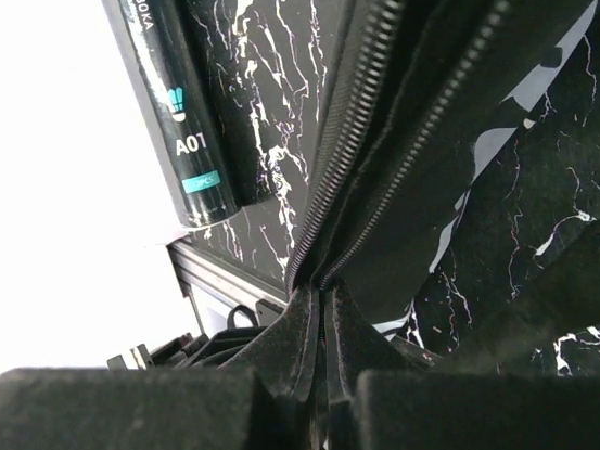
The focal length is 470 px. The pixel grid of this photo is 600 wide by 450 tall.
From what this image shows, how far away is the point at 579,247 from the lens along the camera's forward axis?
9.71 inches

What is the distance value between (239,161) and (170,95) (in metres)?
0.091

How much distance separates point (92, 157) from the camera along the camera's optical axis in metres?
0.628

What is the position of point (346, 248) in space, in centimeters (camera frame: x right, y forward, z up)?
(1.3, 12.8, -0.7)

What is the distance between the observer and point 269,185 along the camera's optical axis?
463mm

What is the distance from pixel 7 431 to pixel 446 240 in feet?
1.017

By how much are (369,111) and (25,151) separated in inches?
23.56

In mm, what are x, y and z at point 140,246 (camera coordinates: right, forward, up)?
(-232, 702, -32)

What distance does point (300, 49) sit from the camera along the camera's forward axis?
35.6 centimetres

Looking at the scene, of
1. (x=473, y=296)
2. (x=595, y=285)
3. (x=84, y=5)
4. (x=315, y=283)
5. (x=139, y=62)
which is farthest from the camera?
(x=84, y=5)

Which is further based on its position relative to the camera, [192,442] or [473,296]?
[473,296]

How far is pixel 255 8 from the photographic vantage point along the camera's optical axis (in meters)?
0.375

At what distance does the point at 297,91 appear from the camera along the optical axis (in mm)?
375

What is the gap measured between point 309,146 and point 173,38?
171mm

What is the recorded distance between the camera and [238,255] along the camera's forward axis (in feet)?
1.901

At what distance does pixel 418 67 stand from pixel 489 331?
28.2 cm

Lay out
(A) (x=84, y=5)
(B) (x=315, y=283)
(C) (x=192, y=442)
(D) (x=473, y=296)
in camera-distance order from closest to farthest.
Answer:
(C) (x=192, y=442)
(B) (x=315, y=283)
(D) (x=473, y=296)
(A) (x=84, y=5)

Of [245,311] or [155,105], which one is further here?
[245,311]

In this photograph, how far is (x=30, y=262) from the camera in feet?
2.002

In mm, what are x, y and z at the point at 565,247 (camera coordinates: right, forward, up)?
(151, 255, -13)

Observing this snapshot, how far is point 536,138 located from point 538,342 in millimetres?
134

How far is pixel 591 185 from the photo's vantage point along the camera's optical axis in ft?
0.760
